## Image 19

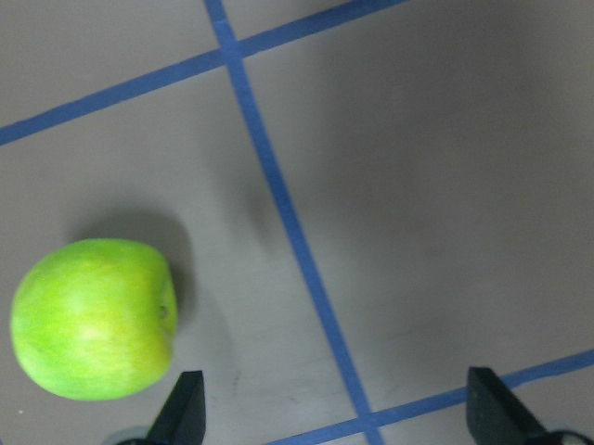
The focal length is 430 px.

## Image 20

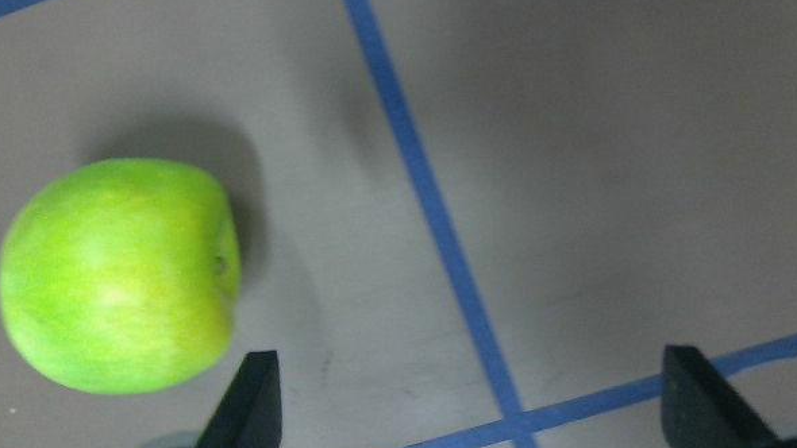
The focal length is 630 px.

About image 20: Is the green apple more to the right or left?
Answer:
left
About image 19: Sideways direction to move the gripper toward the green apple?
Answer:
left
